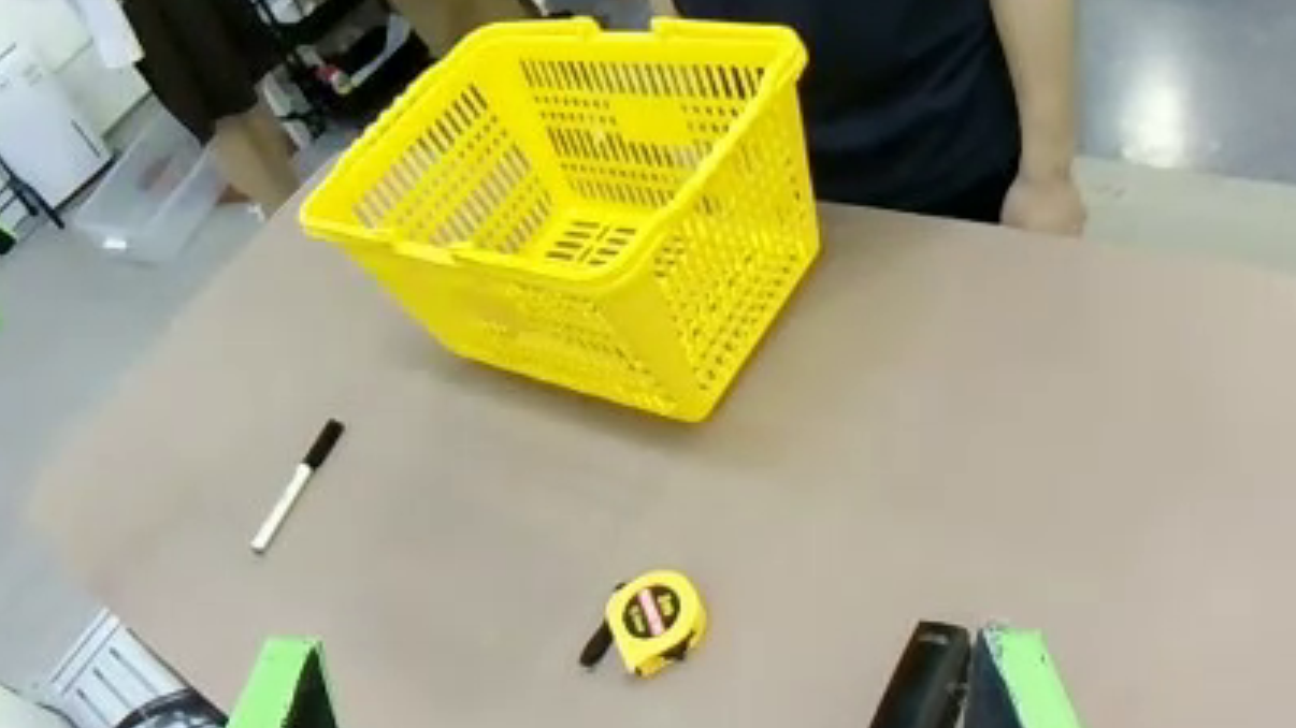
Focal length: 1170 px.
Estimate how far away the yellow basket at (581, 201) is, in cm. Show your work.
Actual size ≈ 37.7 cm
Opposite edges: (375, 122), (818, 249)
Size in the image = √((818 − 375)² + (249 − 122)²) = 461 px
Distance = focal length × actual size / size in the image = 1170 × 37.7 / 461 = 95.7 cm
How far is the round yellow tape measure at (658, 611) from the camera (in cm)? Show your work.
Actual size ≈ 6.8 cm
Opposite edges: (629, 671), (677, 575)
Size in the image = √((677 − 629)² + (671 − 575)²) = 107 px
Distance = focal length × actual size / size in the image = 1170 × 6.8 / 107 = 74.4 cm
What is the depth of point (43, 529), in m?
1.070
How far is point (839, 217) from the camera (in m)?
0.928
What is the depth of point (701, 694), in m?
0.675
